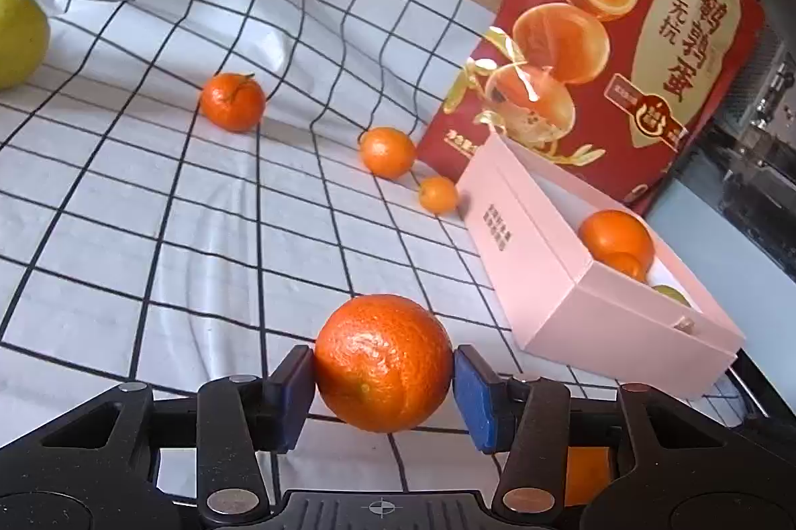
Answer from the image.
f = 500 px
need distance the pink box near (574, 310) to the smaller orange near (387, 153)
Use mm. Estimated: 183 mm.
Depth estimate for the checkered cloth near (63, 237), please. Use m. About 0.172 m.
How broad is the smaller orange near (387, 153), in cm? That'd be about 4.3 cm.
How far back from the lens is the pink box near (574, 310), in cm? The pink box near (574, 310) sits about 26.1 cm away.
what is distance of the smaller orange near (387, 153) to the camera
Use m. Depth: 0.374 m.
